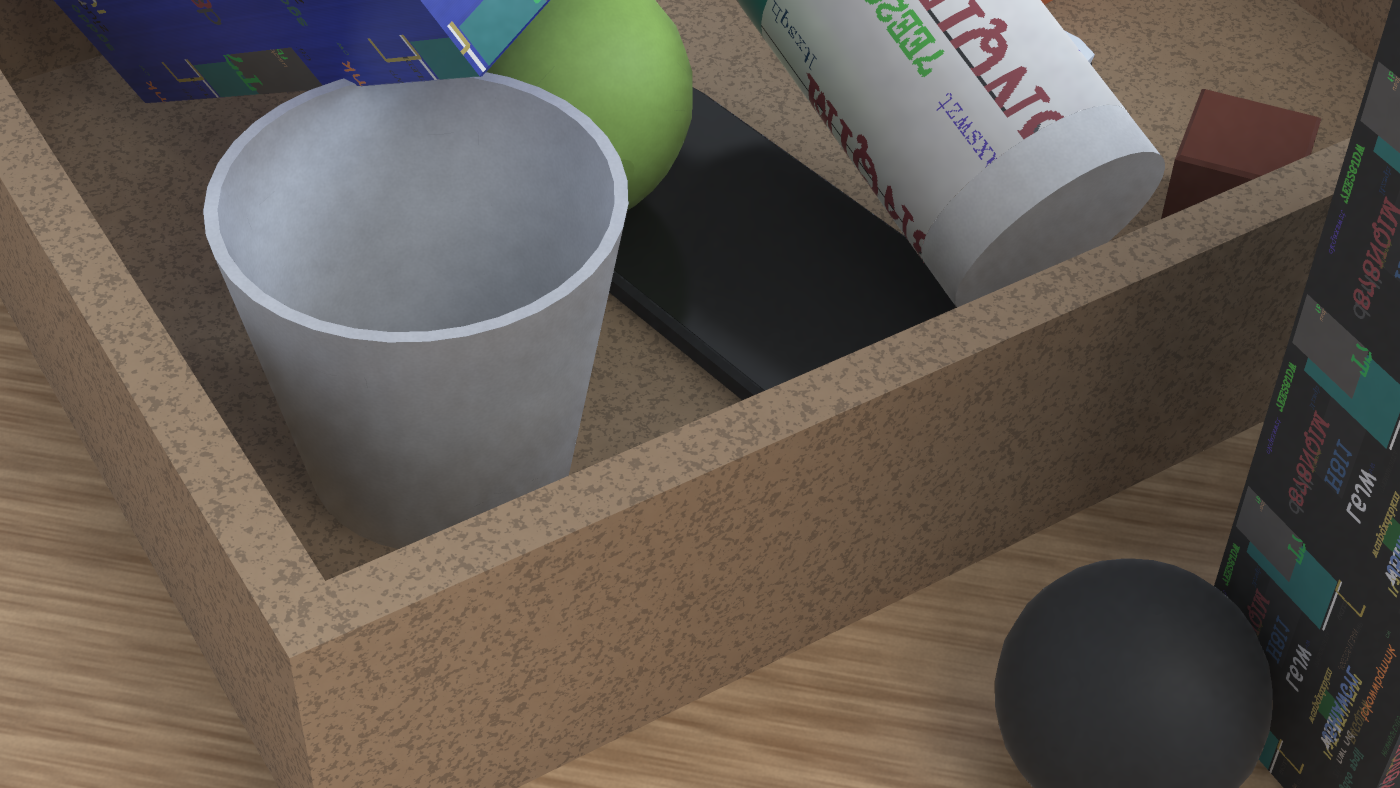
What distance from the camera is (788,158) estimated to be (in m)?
0.594

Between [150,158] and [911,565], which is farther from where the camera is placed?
[150,158]

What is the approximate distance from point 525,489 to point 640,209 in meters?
0.112

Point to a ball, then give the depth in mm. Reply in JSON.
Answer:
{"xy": [1133, 682], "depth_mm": 420}

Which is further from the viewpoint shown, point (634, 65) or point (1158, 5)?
point (1158, 5)

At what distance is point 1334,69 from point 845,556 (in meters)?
0.266

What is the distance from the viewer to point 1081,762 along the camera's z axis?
1.394 ft

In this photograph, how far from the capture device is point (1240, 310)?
1.641 feet

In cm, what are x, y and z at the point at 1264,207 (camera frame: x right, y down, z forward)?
(12.8, -4.2, 48.5)

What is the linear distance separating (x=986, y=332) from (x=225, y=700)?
18.6 cm

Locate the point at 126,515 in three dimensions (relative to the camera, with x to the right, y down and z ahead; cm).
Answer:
(-13.6, 2.9, 50.9)

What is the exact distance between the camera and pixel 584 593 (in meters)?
0.429

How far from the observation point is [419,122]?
0.503 meters

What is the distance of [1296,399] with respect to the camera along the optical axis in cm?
41.3

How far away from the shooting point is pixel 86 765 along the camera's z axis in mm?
463

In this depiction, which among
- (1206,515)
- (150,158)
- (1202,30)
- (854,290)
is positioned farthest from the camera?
(1202,30)

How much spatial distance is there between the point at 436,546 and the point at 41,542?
0.142 meters

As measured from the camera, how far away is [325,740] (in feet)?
1.354
